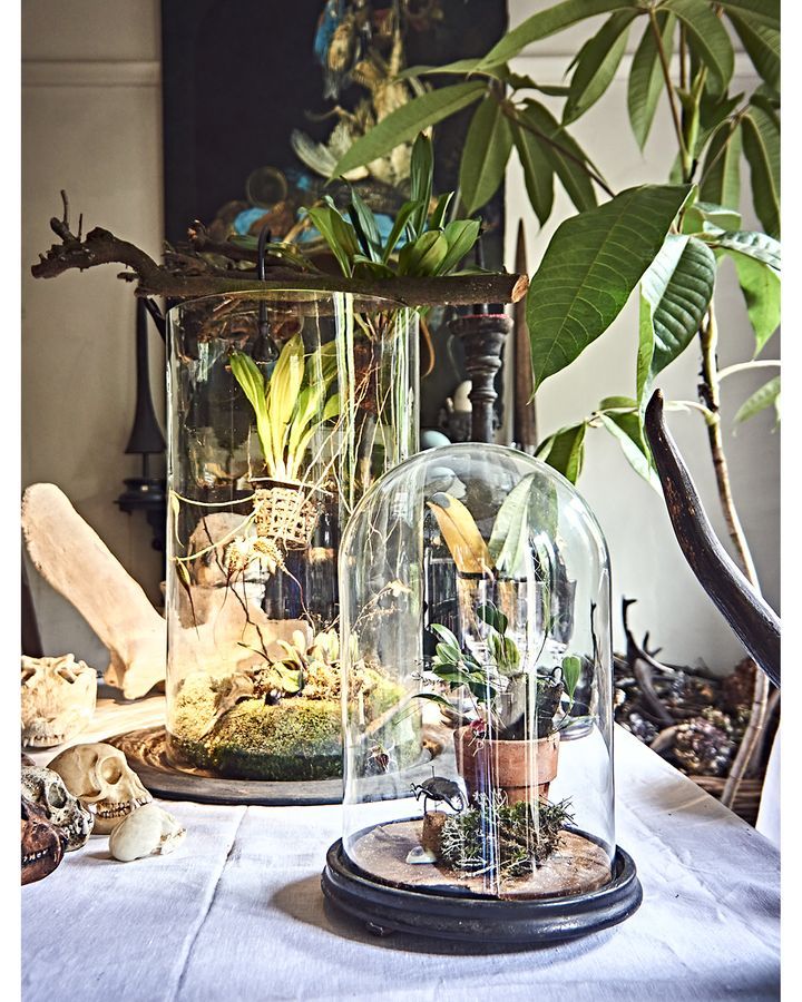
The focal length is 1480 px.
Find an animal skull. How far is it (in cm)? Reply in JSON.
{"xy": [101, 783], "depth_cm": 131.1}
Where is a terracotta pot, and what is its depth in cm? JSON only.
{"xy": [506, 765], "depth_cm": 112.8}
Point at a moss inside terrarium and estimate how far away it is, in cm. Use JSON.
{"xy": [270, 732], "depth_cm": 139.3}
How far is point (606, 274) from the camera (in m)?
1.176
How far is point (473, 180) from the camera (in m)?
2.009
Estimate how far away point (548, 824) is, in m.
1.143
